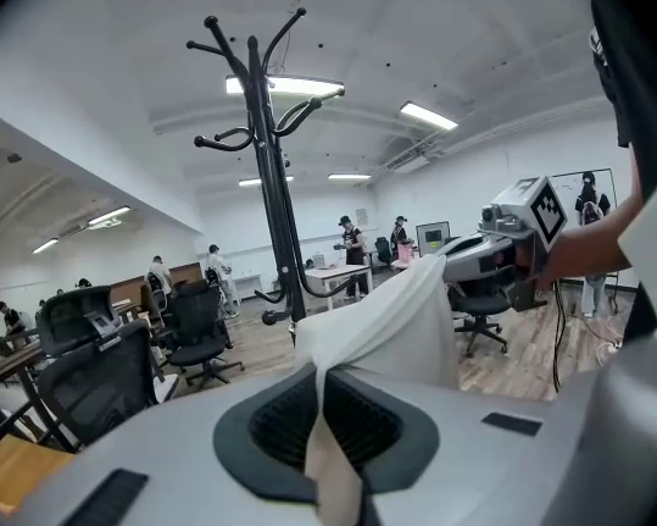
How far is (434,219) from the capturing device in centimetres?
433.2

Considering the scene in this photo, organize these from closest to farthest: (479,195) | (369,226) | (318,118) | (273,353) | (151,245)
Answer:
(273,353) < (318,118) < (479,195) < (151,245) < (369,226)

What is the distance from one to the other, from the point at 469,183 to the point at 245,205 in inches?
219.70

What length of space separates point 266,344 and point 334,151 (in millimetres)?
4367

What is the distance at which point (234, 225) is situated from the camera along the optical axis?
15.482 ft

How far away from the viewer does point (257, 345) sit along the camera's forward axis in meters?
2.196

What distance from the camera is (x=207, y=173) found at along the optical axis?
3.509 meters

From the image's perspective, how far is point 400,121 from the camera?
10.041 ft

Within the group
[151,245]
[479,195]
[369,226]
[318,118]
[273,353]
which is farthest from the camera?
[369,226]

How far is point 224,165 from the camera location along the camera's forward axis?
3.481 meters

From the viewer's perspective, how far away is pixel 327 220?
5.699 meters

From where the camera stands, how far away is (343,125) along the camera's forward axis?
317.5 cm

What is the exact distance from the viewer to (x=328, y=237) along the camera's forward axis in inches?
225.30

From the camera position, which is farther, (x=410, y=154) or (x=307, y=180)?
(x=307, y=180)

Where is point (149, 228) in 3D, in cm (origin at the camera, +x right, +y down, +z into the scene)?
(-485.9, -104.5, 372.5)

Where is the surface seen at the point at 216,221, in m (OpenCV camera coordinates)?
(-3.061, -1.190, 4.508)

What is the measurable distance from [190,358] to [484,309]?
249.0 cm

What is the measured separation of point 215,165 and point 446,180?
523.9cm

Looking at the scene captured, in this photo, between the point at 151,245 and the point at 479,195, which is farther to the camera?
the point at 151,245

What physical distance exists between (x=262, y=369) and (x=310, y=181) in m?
5.071

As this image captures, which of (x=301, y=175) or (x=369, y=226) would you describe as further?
(x=369, y=226)

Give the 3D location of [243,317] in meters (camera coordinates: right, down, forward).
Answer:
(-1.776, 1.133, 3.475)

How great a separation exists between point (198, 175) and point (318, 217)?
3.472 meters
